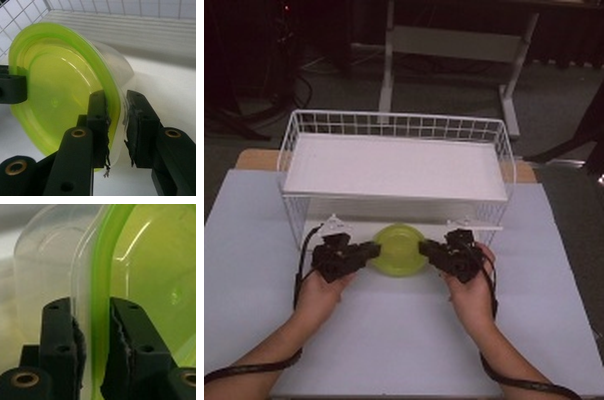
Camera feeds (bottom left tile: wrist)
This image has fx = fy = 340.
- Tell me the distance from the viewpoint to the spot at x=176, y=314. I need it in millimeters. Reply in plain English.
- Depth: 165 mm.
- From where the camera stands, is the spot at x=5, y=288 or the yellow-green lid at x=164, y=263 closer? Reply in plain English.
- It's the yellow-green lid at x=164, y=263.
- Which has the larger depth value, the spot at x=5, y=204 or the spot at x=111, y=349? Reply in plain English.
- The spot at x=5, y=204 is further.
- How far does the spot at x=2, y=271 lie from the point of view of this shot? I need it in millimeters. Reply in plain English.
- Roughly 185 mm.
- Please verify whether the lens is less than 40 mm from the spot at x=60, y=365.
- No.
